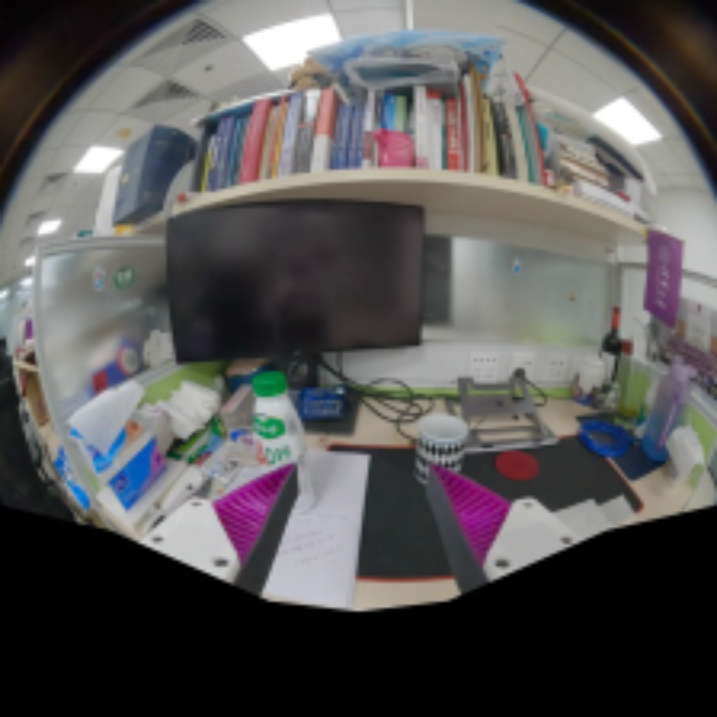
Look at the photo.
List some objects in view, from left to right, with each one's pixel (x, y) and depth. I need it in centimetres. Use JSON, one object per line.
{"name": "black computer monitor", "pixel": [273, 280], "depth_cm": 52.9}
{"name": "white bottle with green cap", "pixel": [280, 433], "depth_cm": 29.6}
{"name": "book", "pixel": [302, 139], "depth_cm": 42.3}
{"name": "white paper sheet", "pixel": [315, 561], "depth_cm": 27.3}
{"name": "black desk mat", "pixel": [401, 539], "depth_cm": 31.0}
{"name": "black and white mug", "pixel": [443, 436], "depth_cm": 40.9}
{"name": "red round coaster", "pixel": [516, 465], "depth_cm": 41.8}

